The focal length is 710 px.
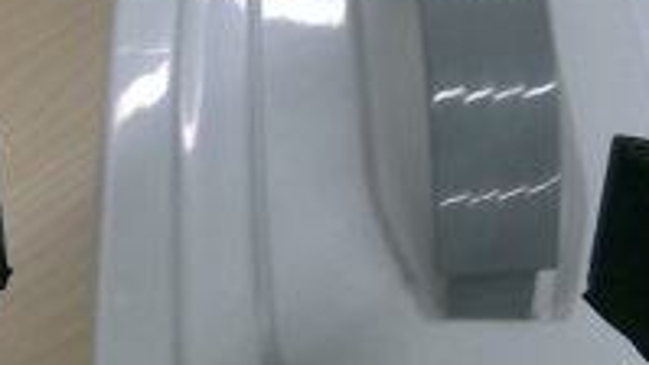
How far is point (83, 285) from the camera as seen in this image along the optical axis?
275mm

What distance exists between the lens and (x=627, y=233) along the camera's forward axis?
9.1 centimetres

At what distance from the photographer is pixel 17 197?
28.2 cm

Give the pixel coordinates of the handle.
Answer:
[494, 70]

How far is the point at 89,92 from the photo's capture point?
305mm

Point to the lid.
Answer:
[229,70]

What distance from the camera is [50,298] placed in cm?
26.9

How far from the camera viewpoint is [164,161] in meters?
0.163

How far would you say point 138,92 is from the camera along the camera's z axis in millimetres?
168

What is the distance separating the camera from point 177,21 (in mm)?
178
